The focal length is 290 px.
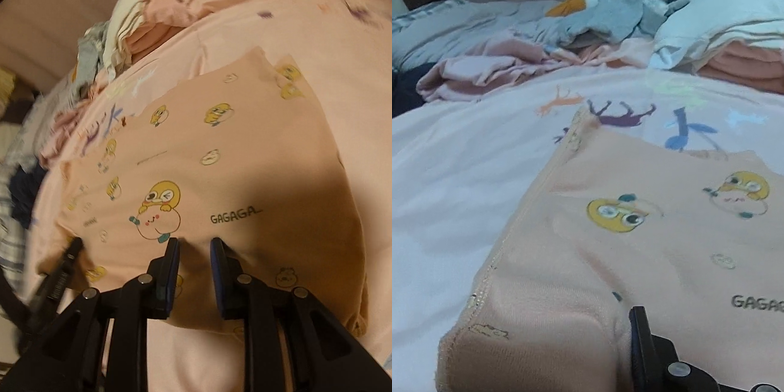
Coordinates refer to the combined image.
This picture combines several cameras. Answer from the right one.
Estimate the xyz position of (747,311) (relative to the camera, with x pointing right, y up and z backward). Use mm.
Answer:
(70, -49, -104)

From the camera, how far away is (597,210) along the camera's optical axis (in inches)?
6.39

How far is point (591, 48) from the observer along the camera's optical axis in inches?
18.81

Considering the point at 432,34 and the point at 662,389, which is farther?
the point at 432,34

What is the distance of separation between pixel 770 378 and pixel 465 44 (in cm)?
77.3

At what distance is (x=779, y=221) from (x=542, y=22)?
630 millimetres

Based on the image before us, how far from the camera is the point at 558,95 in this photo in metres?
0.357

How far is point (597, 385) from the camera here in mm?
70

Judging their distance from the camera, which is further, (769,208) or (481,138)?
(481,138)

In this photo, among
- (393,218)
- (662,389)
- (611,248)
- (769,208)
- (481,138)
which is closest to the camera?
(662,389)

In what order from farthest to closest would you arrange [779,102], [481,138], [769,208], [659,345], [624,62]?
[624,62], [779,102], [481,138], [769,208], [659,345]

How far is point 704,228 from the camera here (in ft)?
0.487

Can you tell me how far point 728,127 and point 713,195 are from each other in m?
0.142

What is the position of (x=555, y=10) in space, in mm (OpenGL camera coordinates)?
(-98, 500, -649)

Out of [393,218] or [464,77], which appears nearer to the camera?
[393,218]

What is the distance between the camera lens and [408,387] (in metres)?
0.099

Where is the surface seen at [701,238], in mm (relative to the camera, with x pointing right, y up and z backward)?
(60, -22, -142)

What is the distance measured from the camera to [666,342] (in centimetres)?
8.5

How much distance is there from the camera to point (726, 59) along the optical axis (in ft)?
1.250

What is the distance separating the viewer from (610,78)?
0.378 m

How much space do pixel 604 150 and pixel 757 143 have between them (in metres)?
0.163

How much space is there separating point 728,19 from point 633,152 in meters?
0.322

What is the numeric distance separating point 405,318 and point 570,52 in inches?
19.70
